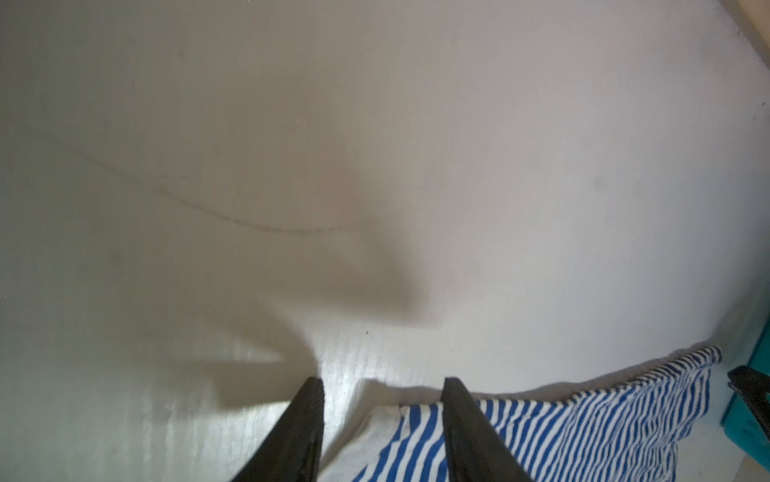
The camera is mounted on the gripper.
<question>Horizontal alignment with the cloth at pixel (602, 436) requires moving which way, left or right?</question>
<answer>Right</answer>
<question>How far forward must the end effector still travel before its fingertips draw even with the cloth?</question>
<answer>Roughly 5.3 cm</answer>
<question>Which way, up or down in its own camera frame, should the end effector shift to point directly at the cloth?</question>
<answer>Down</answer>
